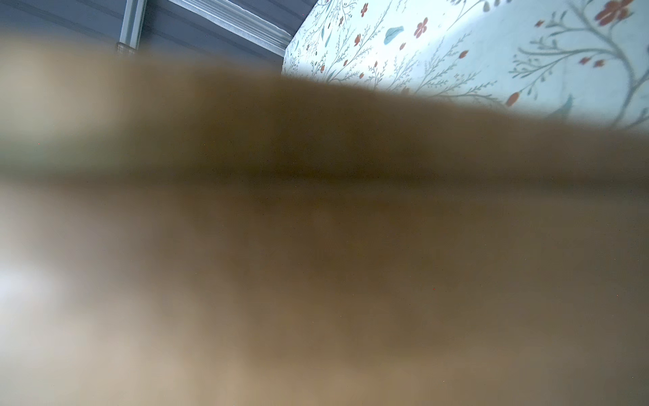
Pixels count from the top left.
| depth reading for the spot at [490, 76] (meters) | 0.169 |
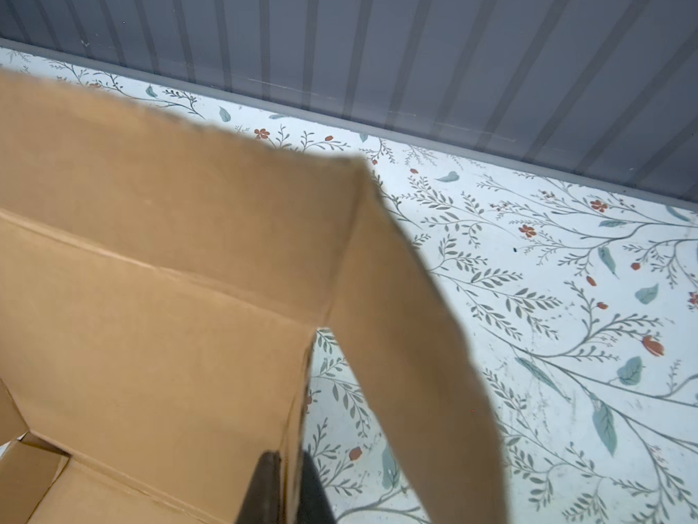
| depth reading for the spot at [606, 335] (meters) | 0.333 |
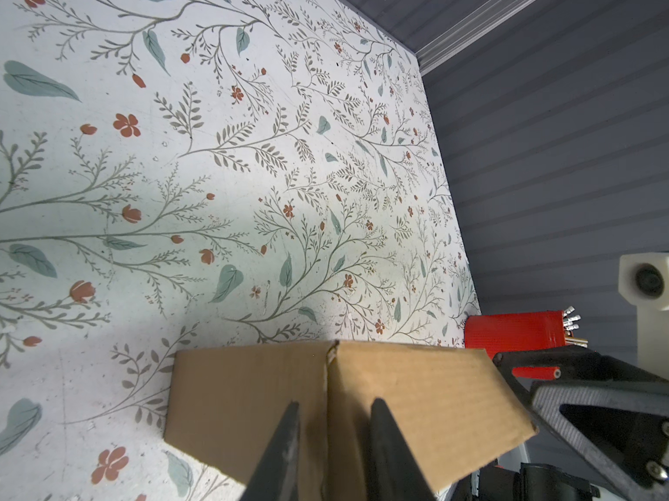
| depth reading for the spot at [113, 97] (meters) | 0.203 |
